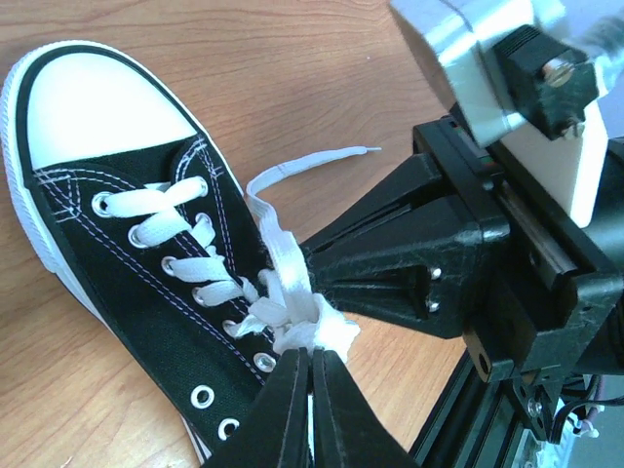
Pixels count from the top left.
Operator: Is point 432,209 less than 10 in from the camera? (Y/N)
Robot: Y
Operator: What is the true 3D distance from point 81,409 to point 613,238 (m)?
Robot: 0.207
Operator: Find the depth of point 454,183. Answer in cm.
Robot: 13.4
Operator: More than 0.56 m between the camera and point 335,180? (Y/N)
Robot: N
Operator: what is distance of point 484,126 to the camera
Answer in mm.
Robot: 104
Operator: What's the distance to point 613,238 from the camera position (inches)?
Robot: 4.9
